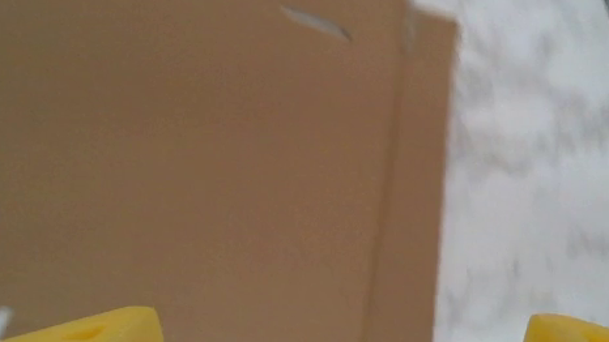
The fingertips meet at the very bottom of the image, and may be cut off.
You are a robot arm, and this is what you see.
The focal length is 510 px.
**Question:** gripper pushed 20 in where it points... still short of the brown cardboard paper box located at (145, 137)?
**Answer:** No

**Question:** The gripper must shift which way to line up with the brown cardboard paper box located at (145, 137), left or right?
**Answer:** Left

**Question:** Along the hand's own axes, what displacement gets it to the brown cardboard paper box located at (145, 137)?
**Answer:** Left: 5.3 in, down: 2.8 in, forward: 9.4 in

